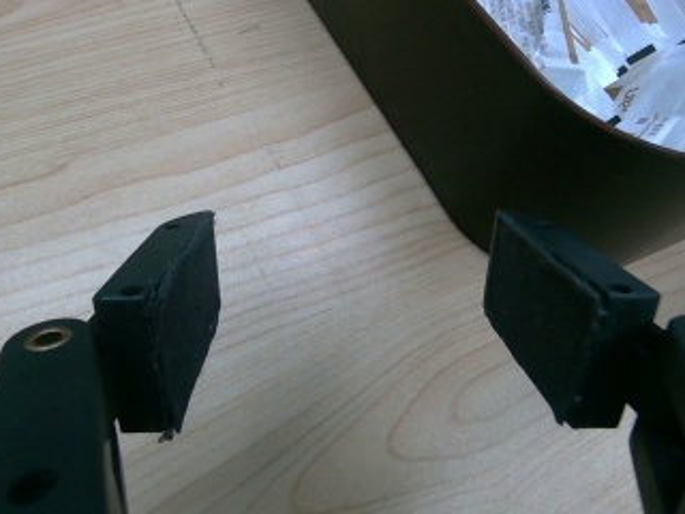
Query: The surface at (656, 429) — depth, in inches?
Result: Around 2.8in
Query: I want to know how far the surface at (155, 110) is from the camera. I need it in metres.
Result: Around 0.173m
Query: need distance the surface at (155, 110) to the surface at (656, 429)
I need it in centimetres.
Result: Around 17.6cm
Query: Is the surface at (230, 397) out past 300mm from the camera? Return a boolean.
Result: False
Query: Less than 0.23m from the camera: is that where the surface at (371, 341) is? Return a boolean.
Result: True
